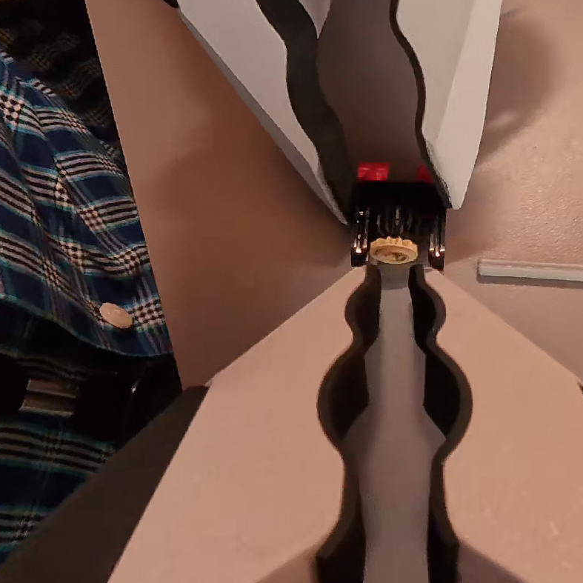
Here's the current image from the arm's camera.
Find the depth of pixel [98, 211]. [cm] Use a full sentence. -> Seen from the camera, pixel [98, 211] lies at a depth of 22.1 centimetres.
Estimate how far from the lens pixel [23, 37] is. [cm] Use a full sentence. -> Relative to the camera, pixel [23, 37] sits at a depth of 34.3 centimetres.
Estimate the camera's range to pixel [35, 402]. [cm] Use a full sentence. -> Along the camera's viewing axis, pixel [35, 402] is 16.1 centimetres out.
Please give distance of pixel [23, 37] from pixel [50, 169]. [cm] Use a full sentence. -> Pixel [23, 37] and pixel [50, 169] are 17.8 centimetres apart.
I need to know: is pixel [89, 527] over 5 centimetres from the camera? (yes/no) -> yes
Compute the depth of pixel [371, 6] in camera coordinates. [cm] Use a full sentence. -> From the lens, pixel [371, 6] is about 19.5 centimetres away.
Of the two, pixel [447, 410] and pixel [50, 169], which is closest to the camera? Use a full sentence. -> Between pixel [447, 410] and pixel [50, 169], the one more in the foreground is pixel [447, 410].
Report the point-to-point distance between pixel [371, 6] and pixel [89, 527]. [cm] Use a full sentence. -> The direct distance between pixel [371, 6] and pixel [89, 527] works out to 17.6 centimetres.
